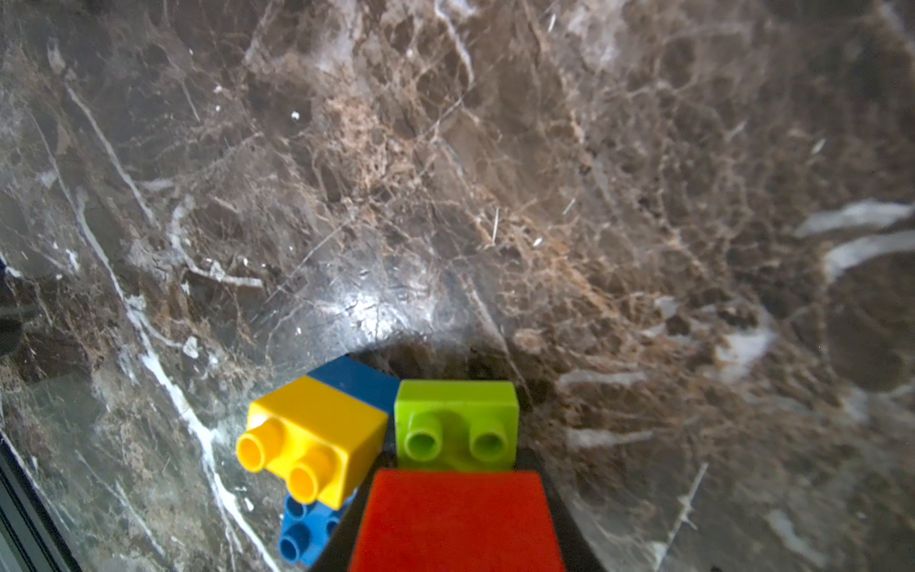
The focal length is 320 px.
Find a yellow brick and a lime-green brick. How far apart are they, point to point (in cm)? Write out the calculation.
Yellow brick: pixel (316, 436), depth ≈ 8.1 cm
Lime-green brick: pixel (457, 412), depth ≈ 8.1 cm
Offset across the image ≈ 3.6 cm
Depth offset = 8.1 - 8.1 = 0.0 cm
Straight-line distance = √(offset across the image² + depth offset²) = √(3.6² + 0.0²) = 3.6 cm
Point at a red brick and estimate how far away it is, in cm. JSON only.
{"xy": [455, 520], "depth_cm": 5.9}
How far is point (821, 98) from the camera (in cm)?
7.3
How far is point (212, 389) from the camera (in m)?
0.146
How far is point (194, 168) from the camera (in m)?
0.136
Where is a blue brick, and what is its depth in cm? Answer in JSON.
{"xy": [303, 536], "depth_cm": 9.9}
